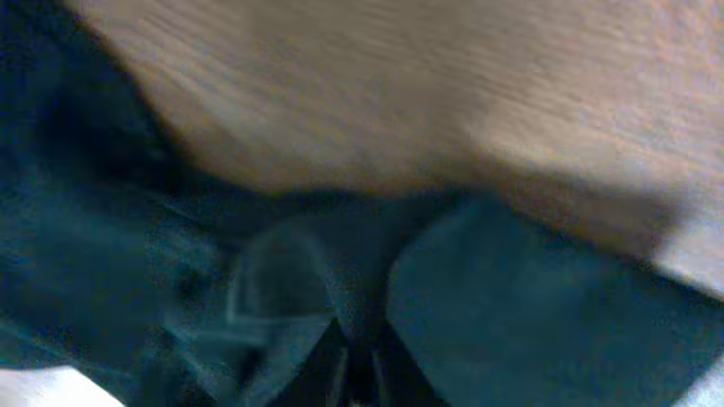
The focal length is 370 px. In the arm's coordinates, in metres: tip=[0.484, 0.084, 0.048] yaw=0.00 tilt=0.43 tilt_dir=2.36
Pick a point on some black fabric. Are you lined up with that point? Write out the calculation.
Black fabric: at (220, 295)
Spot straight below the gripper: (389, 290)
Offset right in the image ≈ -0.071 m
Offset up in the image ≈ -0.011 m
Image right, in the arm's axes = (cos(yaw), sin(yaw)) = (cos(0.00), sin(0.00)) = (1.000, 0.000)
Image up, in the arm's axes = (-sin(yaw), cos(yaw)) = (0.000, 1.000)
Move = offset right × image right + offset up × image up = -0.071 × (1.000, 0.000) + (-0.011) × (0.000, 1.000) = (-0.071, -0.011) m
Goal = tip + move = (0.484, 0.084) + (-0.071, -0.011) = (0.413, 0.073) m
Length of the move = √((-0.071)² + (-0.011)²) = 0.072 m
Lined up (within 0.02 m)? 0.072 ≥ 0.02, so no
